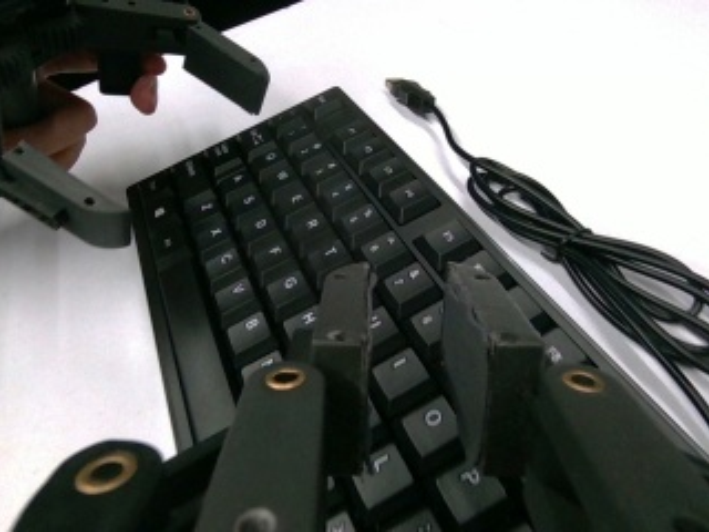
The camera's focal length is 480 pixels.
camera distance: the spot at 674,256 less than the spot at 58,313? -> Yep.
camera distance: the spot at 273,260 less than the spot at 289,180? -> Yep.
camera distance: the spot at 415,420 less than the spot at 561,32? -> Yep.
Could you check if the spot at 337,384 is closer to the camera than 200 mm? -> Yep.
How far is the spot at 337,384 located from the spot at 58,313? -> 202 mm.
